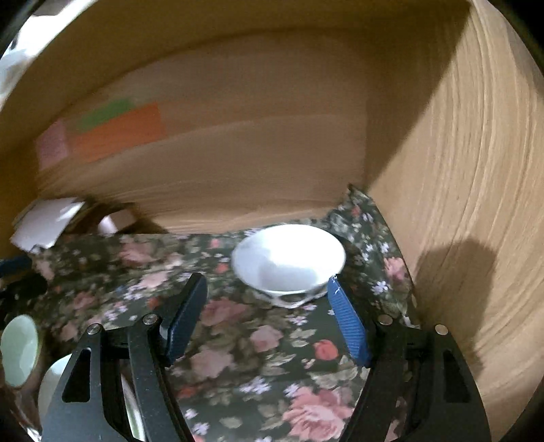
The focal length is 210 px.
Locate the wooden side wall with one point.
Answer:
(459, 203)

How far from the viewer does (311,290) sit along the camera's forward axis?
210mm

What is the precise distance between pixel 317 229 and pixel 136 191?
316mm

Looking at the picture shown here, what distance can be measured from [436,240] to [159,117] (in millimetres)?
382

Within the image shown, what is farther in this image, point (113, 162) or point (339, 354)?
point (113, 162)

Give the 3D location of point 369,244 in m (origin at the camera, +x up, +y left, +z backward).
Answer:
(-0.030, -0.161, -0.298)

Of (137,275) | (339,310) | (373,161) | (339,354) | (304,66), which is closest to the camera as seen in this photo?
(339,310)

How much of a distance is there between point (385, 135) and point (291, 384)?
1.001 feet

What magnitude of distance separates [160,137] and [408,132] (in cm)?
33.3

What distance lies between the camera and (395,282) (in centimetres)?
19.6

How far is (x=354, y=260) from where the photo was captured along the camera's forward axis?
300 millimetres

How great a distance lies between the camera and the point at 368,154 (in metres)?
0.28

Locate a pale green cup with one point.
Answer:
[20,350]

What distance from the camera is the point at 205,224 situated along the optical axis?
0.37 meters

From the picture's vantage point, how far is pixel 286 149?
0.30 metres

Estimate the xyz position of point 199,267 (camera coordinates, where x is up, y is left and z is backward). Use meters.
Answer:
(-0.069, 0.110, -0.331)

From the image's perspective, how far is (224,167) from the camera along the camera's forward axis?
311 mm

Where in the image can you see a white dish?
(47, 384)

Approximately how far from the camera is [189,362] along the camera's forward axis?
188 millimetres

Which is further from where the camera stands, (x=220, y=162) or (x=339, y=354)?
(x=220, y=162)
